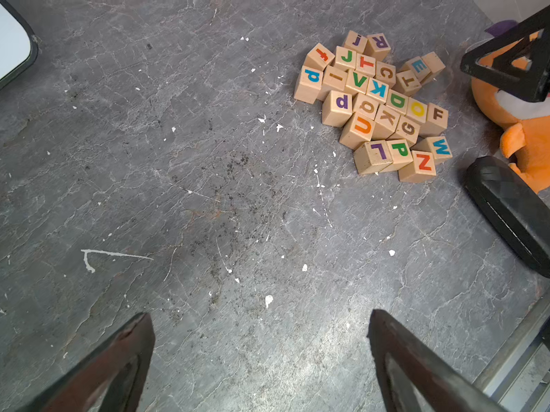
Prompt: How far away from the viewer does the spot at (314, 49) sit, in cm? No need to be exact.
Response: 31 cm

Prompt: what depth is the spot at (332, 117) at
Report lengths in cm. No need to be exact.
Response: 30 cm

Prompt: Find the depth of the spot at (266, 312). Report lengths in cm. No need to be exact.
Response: 25 cm

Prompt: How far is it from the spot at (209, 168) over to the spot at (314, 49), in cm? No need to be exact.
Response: 21 cm

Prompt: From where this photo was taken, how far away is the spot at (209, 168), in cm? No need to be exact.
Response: 27 cm

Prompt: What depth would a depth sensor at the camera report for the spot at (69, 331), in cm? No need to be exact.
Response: 20 cm

